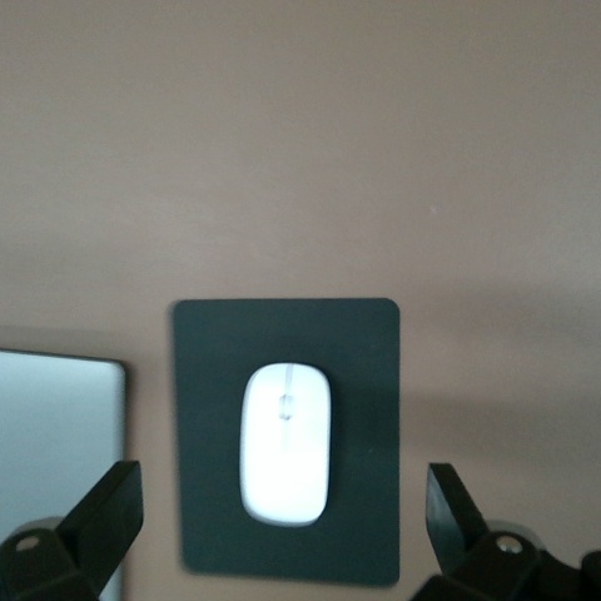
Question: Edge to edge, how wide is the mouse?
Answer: 60 mm

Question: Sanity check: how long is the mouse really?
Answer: 114 mm

